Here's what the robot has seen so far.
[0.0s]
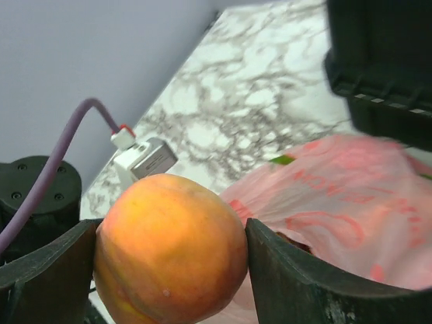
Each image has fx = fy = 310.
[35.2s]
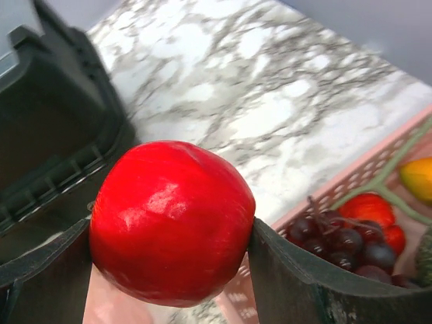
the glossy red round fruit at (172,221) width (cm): 6.6
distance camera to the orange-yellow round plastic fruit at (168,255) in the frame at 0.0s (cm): 11.5
